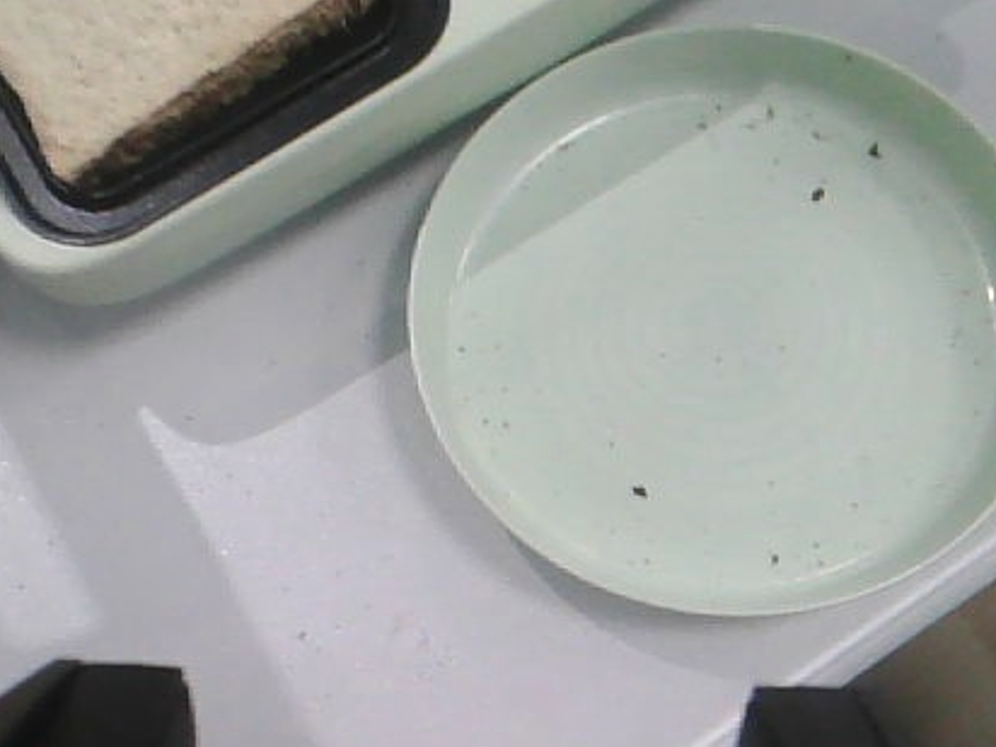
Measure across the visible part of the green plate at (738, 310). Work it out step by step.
True size: about 18.3 cm
Opposite edges: (736, 30), (736, 612)
Size in the image = 612 - 30 = 582 px
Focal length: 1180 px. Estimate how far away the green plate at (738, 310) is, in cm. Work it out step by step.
Depth = focal length * true size / size in the image = 1180 * 18.3 / 582 = 37.1 cm
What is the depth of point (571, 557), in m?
0.336
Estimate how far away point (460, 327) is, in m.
0.366
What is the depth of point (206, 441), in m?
0.366
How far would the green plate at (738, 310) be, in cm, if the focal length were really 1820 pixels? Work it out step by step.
Depth = focal length * true size / size in the image = 1820 * 18.3 / 582 = 57.2 cm
